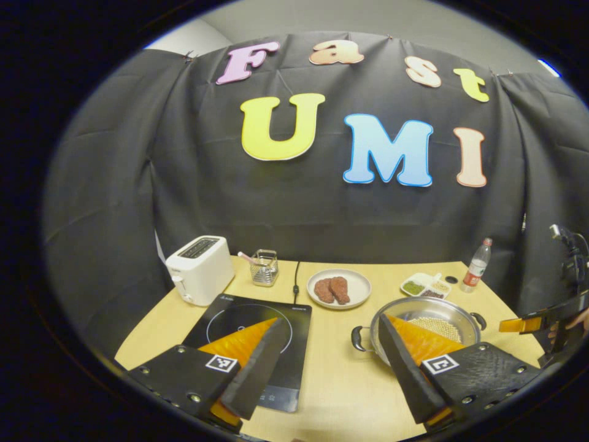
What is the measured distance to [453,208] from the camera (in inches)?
27.66

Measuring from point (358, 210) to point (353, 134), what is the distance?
0.364 m

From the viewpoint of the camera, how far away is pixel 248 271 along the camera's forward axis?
2.604 feet

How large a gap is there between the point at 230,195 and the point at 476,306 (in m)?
1.126

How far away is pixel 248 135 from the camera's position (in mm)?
762

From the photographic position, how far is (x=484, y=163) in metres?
0.596

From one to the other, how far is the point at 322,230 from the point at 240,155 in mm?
519

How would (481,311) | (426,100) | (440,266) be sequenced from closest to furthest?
(481,311)
(426,100)
(440,266)

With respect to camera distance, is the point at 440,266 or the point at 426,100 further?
the point at 440,266

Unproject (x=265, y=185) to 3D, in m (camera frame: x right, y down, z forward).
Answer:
(-0.125, -0.171, 0.816)

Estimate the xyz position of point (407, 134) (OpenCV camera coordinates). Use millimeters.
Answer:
(453, -428, 653)

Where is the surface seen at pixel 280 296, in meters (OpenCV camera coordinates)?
(-0.056, 0.289, 0.627)

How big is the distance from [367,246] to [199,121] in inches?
41.79

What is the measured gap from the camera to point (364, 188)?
2.479ft

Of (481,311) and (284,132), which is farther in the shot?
(284,132)

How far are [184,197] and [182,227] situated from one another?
18.5cm

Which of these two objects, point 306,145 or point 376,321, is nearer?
point 376,321

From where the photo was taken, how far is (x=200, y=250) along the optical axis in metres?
0.605

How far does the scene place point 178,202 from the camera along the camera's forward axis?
90.8 cm

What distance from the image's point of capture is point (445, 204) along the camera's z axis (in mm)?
707

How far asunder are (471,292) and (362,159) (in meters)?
0.771

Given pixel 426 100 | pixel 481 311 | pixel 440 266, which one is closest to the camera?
pixel 481 311

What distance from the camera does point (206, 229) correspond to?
36.52 inches
